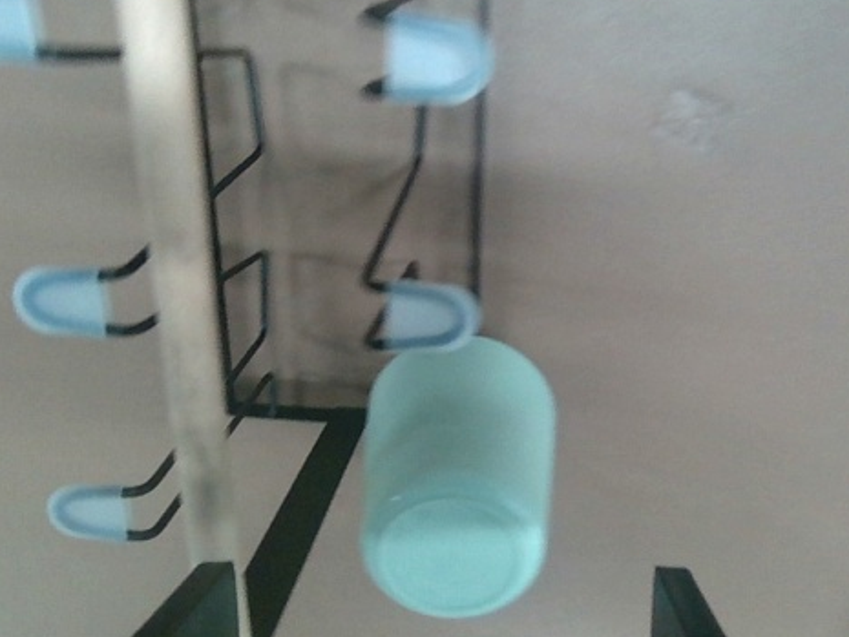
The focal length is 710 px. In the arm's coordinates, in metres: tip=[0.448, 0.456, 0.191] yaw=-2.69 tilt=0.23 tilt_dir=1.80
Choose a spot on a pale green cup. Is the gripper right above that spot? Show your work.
Pale green cup: pixel (461, 431)
Where the gripper would land: (477, 414)
Gap right in the picture ≈ -0.006 m
Gap up in the picture ≈ -0.003 m
Picture right, in the arm's axes = (cos(yaw), sin(yaw)) = (cos(-2.69), sin(-2.69)) = (-0.900, -0.436)
Picture up, in the arm's axes = (-sin(yaw), cos(yaw)) = (0.436, -0.900)
Move = gap right * picture right + gap up * picture up = -0.006 * (-0.900, -0.436) + (-0.003) * (0.436, -0.900) = (0.004, 0.005) m
New position = tip + move = (0.448, 0.456) + (0.004, 0.005) = (0.452, 0.461) m
Length of the move = sqrt(0.004^2 + 0.005^2) = 0.006 m
Lined up (within 0.02 m)? 0.006 < 0.02, so yes
